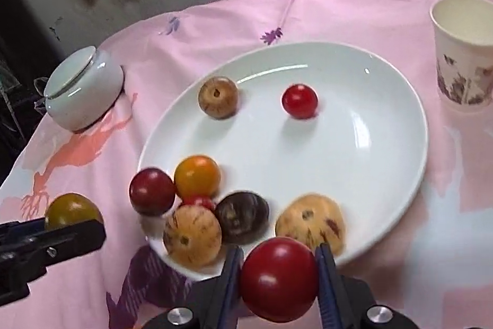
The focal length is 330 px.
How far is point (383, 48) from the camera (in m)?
0.324
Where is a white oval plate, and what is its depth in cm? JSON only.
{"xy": [360, 154], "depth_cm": 26.1}
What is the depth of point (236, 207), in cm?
23.7
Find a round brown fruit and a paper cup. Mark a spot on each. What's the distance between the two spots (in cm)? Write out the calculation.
Round brown fruit: pixel (219, 94), depth ≈ 31.7 cm
Paper cup: pixel (475, 32), depth ≈ 22.9 cm
Difference in the image plane ≈ 23.6 cm
Depth difference = 31.7 - 22.9 = 8.8 cm
Distance = √(difference in the image plane² + depth difference²) = √(23.6² + 8.8²) = 25.2 cm
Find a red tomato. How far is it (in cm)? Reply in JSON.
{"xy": [278, 283], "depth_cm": 10.4}
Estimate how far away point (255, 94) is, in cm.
33.7
